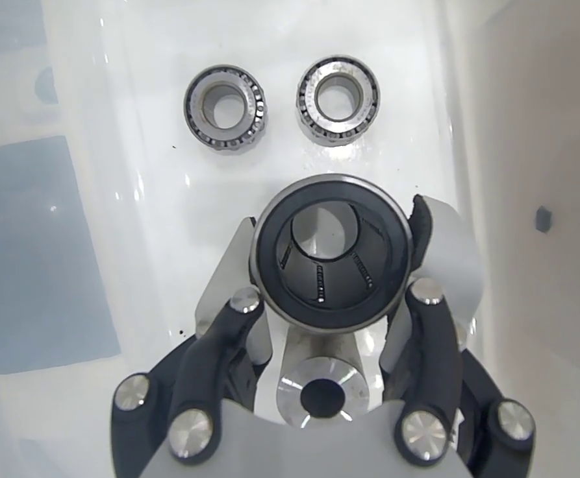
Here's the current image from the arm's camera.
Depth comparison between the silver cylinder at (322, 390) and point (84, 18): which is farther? Point (84, 18)
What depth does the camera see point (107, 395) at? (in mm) About 196 millimetres
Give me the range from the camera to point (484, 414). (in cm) About 6.9 centimetres
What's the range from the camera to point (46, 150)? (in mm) About 170 millimetres
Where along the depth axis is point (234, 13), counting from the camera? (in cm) About 14.7 centimetres
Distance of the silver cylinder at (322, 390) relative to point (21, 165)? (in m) About 0.194 metres
